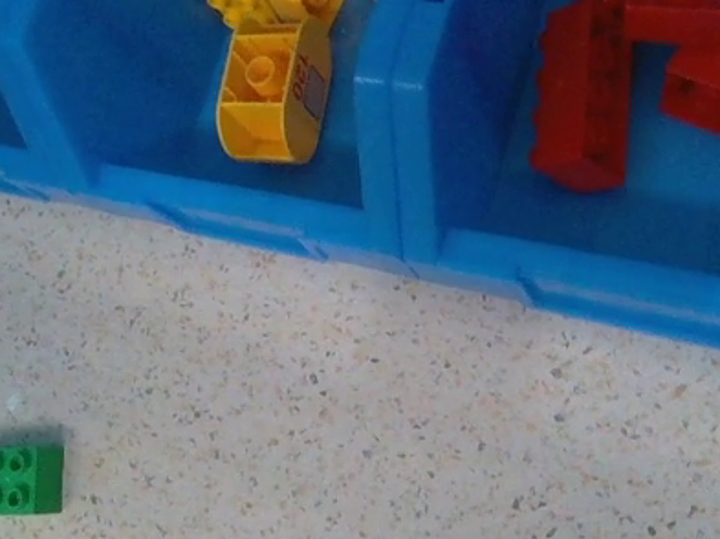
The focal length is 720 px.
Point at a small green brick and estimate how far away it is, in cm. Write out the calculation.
Pixel: (10, 481)
Endpoints: (9, 447), (11, 513)
Size in pixels = √((11 − 9)² + (513 − 447)²) = 66 px
True size ≈ 3.1 cm
Distance from the camera = focal length × true size / size in pixels = 720 × 3.1 / 66 = 33.8 cm
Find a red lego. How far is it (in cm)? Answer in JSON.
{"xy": [717, 85], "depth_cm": 24.2}
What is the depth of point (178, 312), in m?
0.343
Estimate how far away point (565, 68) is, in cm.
26.3
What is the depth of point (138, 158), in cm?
32.1
